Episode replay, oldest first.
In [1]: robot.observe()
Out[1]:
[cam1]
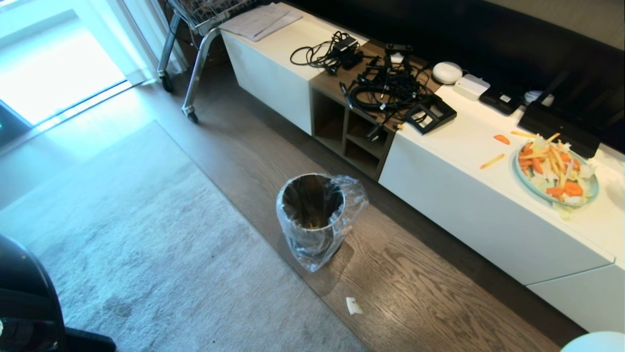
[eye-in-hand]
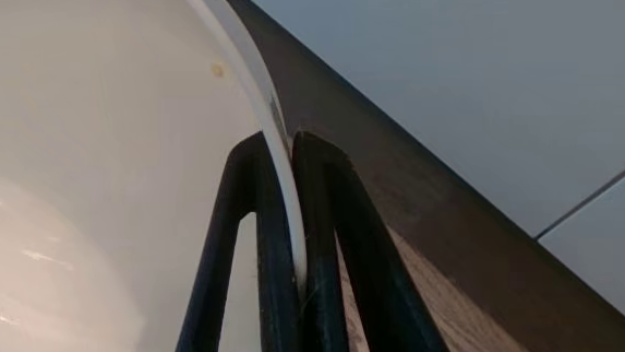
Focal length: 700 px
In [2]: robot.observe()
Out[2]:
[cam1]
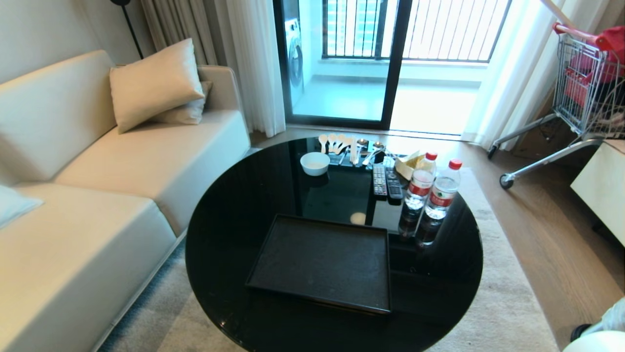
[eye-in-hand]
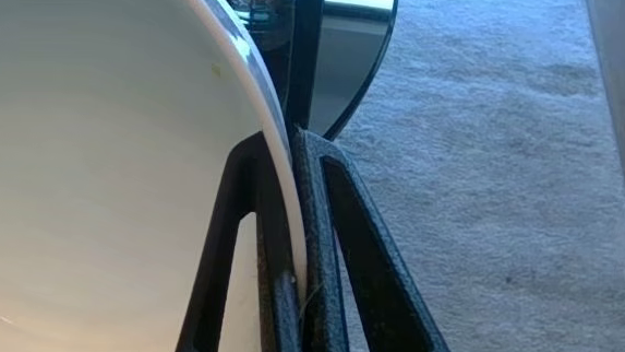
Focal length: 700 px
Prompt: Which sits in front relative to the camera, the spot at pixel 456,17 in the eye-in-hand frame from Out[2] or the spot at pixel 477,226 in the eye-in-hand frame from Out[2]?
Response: the spot at pixel 477,226 in the eye-in-hand frame from Out[2]

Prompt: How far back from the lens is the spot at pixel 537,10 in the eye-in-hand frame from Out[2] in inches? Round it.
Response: 57 inches

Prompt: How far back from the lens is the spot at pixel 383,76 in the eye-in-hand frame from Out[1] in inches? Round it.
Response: 27 inches

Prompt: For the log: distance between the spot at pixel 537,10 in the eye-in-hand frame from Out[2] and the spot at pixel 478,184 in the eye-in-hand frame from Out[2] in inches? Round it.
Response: 20 inches

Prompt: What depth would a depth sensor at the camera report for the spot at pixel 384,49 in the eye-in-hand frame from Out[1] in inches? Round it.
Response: 25 inches

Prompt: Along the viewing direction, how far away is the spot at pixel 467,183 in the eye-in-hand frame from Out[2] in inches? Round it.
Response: 44 inches

